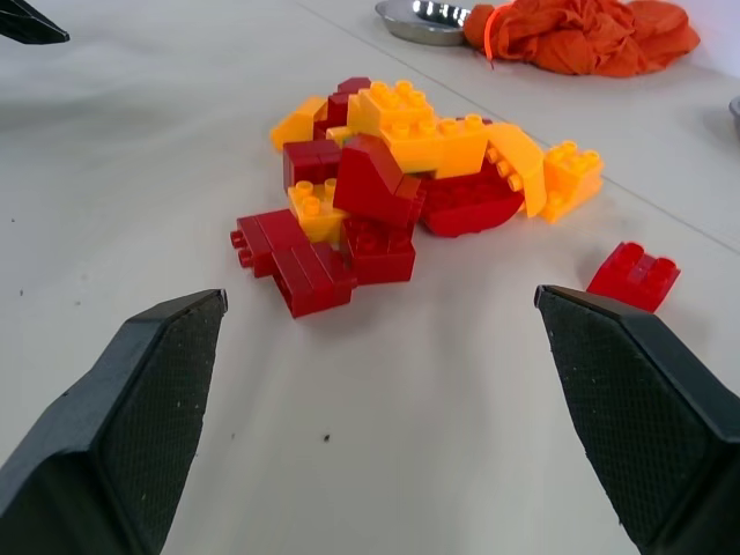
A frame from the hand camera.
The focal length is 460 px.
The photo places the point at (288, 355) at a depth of 7.8 inches.
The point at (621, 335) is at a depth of 2.8 inches.
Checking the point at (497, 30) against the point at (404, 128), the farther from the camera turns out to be the point at (497, 30).
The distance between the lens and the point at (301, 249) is 8.5 inches.
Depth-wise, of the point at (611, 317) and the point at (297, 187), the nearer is the point at (611, 317).
